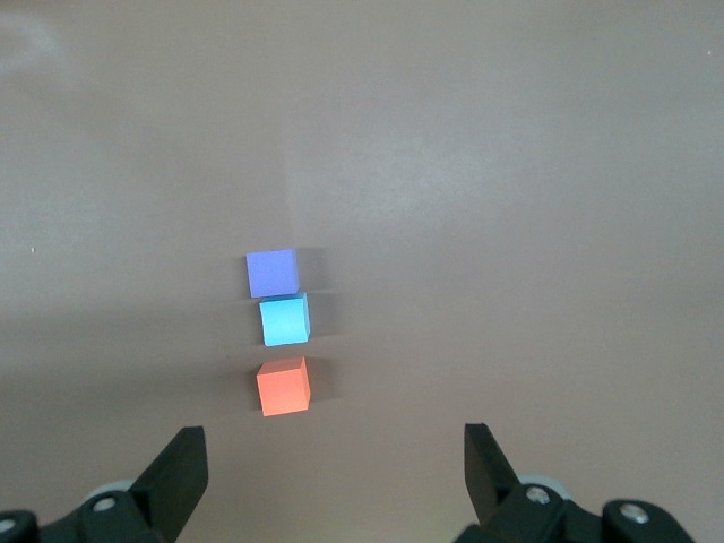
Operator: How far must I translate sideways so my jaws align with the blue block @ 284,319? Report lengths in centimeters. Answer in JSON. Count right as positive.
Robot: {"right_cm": -9.4}
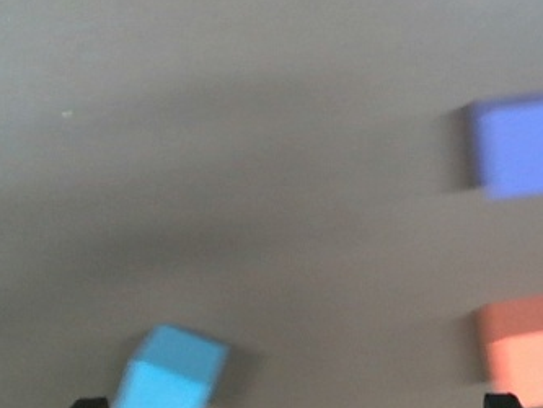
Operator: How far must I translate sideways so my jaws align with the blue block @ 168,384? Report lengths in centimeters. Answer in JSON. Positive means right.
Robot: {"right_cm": -12.0}
